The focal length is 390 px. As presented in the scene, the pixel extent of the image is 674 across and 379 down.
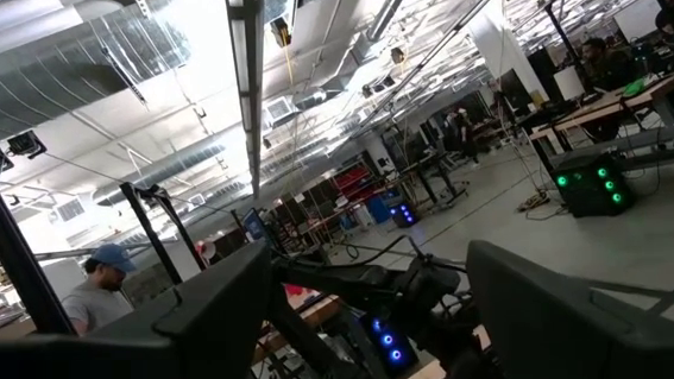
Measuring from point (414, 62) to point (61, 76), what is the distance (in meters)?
4.249

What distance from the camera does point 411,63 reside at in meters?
5.372

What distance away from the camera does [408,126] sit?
5664 millimetres

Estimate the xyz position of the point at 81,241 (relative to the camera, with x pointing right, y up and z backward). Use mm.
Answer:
(-3242, -665, -4876)

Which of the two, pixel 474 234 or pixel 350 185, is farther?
pixel 350 185

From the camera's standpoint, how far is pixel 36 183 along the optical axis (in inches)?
170.24

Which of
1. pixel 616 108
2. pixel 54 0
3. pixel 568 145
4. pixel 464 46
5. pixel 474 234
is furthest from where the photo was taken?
pixel 464 46

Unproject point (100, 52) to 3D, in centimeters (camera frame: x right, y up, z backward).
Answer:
(-142.0, 82.1, -231.0)

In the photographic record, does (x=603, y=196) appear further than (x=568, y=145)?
No

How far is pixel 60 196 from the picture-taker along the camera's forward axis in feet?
15.598

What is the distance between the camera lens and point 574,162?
3347mm

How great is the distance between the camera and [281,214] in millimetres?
5593

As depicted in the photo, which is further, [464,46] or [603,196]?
[464,46]

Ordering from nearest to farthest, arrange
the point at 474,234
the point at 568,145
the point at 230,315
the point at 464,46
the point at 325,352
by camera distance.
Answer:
the point at 230,315 < the point at 325,352 < the point at 568,145 < the point at 474,234 < the point at 464,46

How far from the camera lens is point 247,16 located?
206.0 centimetres

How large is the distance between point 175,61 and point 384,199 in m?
3.726

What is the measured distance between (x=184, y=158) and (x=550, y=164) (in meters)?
4.366

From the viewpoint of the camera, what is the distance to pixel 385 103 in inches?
218.26

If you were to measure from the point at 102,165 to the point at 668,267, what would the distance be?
546.8 cm

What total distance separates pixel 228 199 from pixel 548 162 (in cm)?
400.9

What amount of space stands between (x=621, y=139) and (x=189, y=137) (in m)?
4.733

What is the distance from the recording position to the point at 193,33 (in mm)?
2532

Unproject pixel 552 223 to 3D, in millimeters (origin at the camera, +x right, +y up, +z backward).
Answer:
(2041, -327, -3631)
